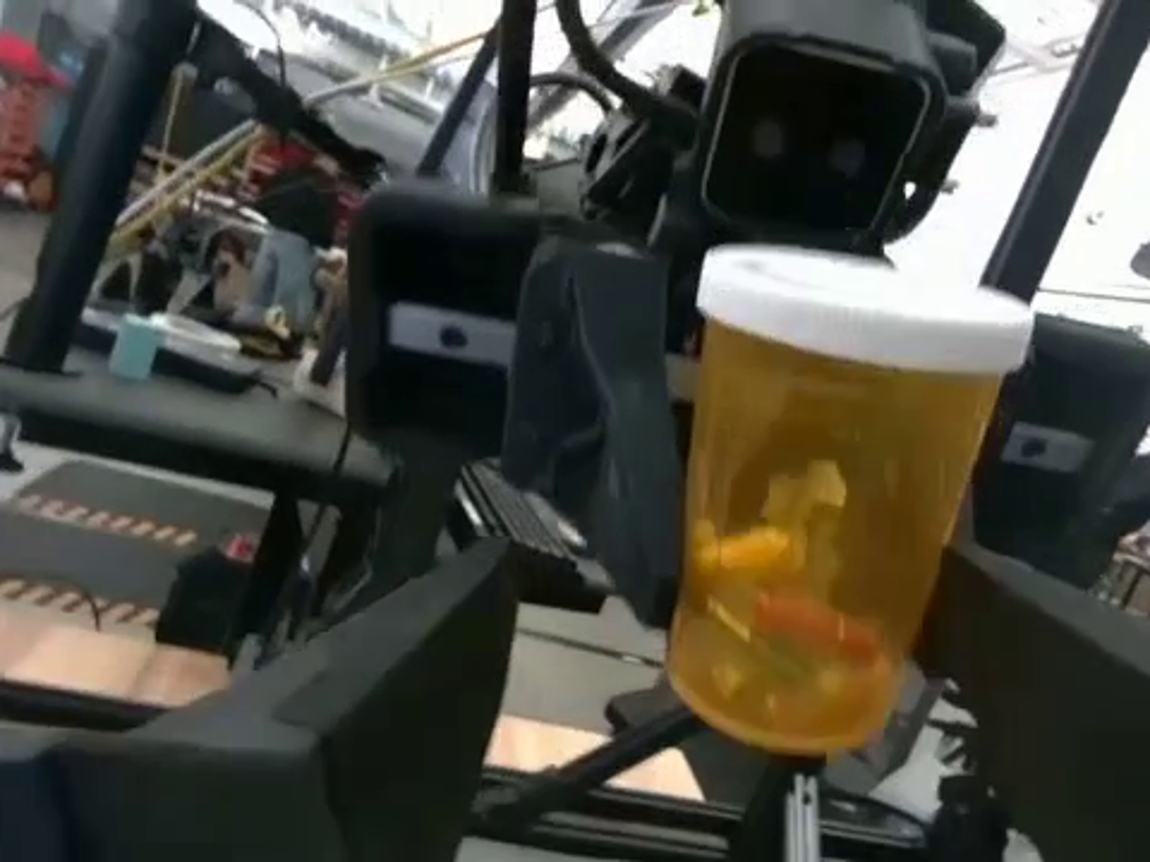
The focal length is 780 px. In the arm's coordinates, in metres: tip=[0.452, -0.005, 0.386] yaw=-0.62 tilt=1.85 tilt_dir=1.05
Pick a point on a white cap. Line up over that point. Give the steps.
White cap: pixel (827, 302)
Spot straight below the gripper: (704, 646)
Error right in the image ≈ -0.004 m
Error up in the image ≈ -0.024 m, ignoring height (the point only appears above the landing spot because of the viewpoint)
Image right, in the arm's axes = (cos(yaw), sin(yaw)) = (cos(-0.62), sin(-0.62)) = (0.814, -0.581)
Image up, in the arm's axes = (-sin(yaw), cos(yaw)) = (0.581, 0.814)
Move = error right × image right + error up × image up = -0.004 × (0.814, -0.581) + (-0.024) × (0.581, 0.814) = (-0.017, -0.017) m
Target = tip + move = (0.452, -0.005) + (-0.017, -0.017) = (0.435, -0.022) m
Length of the move = √((-0.017)² + (-0.017)²) = 0.024 m
Lined up before the move (within 0.02 m)? 0.024 ≥ 0.02, so no
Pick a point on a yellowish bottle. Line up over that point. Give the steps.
Yellowish bottle: pixel (858, 360)
Spot straight below the gripper: (704, 646)
Error right in the image ≈ 0.001 m
Error up in the image ≈ -0.024 m, ignoring height (the point only appears above the landing spot because of the viewpoint)
Image right, in the arm's axes = (cos(yaw), sin(yaw)) = (cos(-0.62), sin(-0.62)) = (0.814, -0.581)
Image up, in the arm's axes = (-sin(yaw), cos(yaw)) = (0.581, 0.814)
Move = error right × image right + error up × image up = 0.001 × (0.814, -0.581) + (-0.024) × (0.581, 0.814) = (-0.013, -0.020) m
Target = tip + move = (0.452, -0.005) + (-0.013, -0.020) = (0.439, -0.025) m
Length of the move = √((-0.013)² + (-0.020)²) = 0.024 m
Lined up before the move (within 0.02 m)? 0.024 ≥ 0.02, so no
